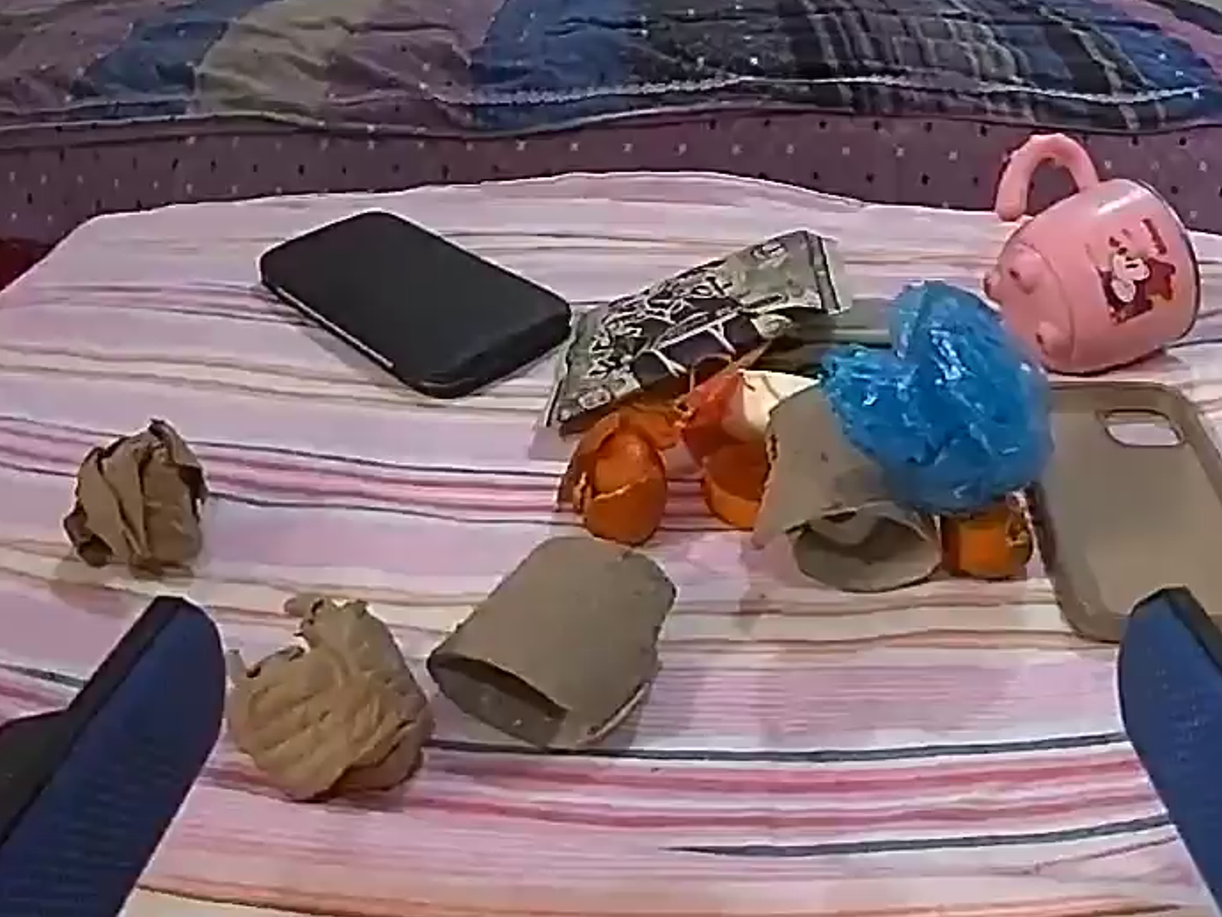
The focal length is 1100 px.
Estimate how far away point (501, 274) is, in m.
0.500
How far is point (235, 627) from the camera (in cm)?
29.9
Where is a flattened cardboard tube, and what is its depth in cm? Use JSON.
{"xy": [556, 646], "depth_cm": 26.7}
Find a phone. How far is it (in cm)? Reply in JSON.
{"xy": [410, 300], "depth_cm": 47.9}
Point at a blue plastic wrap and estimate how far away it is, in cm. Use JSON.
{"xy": [933, 398], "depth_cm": 28.7}
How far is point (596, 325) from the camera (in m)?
0.448
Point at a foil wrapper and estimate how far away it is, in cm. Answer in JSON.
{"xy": [694, 327], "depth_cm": 40.1}
